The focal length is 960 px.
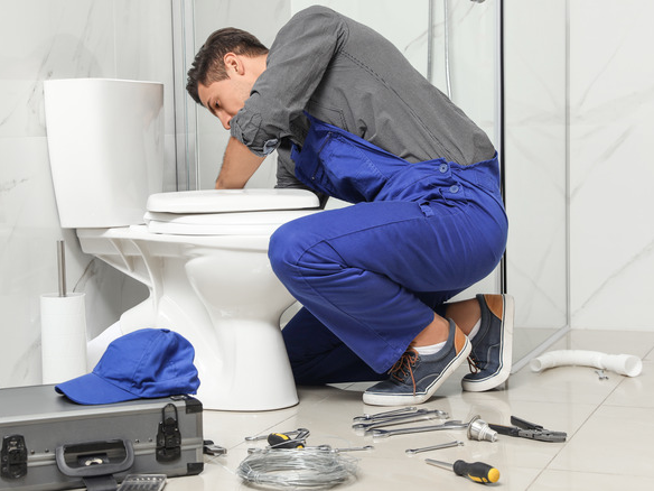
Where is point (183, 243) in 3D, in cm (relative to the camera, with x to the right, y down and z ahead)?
(-29, 0, 195)

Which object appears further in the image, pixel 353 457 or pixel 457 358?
pixel 457 358

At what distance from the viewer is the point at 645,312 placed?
278 centimetres

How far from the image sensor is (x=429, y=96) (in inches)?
78.0

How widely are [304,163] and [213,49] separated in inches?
12.5

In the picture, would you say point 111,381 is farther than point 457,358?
No

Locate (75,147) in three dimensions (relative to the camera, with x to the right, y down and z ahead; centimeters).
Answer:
(-56, -22, 211)

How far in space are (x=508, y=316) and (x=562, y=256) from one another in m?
0.75

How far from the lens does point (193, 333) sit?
210cm

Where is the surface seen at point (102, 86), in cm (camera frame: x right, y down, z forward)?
(-50, -35, 210)

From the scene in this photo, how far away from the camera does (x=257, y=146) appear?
1.93 m

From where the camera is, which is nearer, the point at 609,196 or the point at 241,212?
the point at 241,212

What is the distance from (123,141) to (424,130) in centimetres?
69

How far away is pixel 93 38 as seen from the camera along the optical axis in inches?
90.2

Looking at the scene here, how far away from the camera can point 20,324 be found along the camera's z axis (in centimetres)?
204

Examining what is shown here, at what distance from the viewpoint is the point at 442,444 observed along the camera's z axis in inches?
64.6

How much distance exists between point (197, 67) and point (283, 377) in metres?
0.70

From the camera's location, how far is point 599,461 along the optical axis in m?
1.54

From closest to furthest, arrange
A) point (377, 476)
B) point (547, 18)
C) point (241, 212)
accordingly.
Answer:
1. point (377, 476)
2. point (241, 212)
3. point (547, 18)

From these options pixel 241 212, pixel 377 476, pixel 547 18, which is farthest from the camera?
pixel 547 18

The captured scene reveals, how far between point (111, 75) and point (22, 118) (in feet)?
1.22

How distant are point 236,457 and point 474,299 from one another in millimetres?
736

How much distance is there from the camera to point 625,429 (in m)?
1.73
